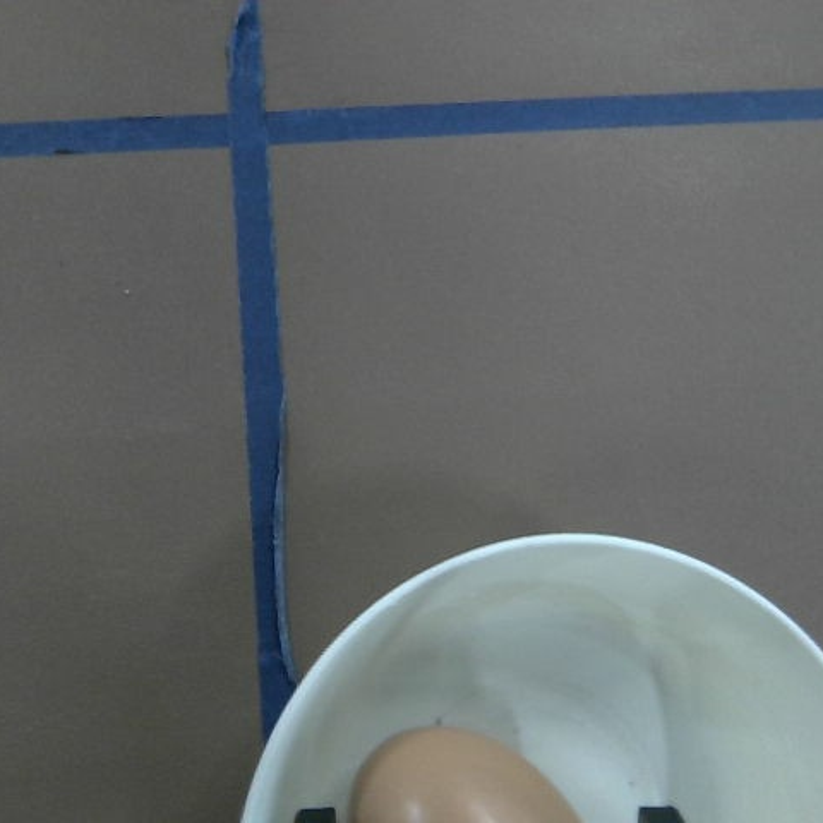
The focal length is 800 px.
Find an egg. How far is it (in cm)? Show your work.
Pixel: (455, 782)
Edge pixels: (359, 774), (542, 774)
Span in the image = 542 - 359 = 183 px
Actual span ≈ 4.0 cm
Depth = focal length × actual span / span in the image = 800 × 4.0 / 183 = 17.5 cm
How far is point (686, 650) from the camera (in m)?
0.175
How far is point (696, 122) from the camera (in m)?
0.226
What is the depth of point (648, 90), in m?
0.226
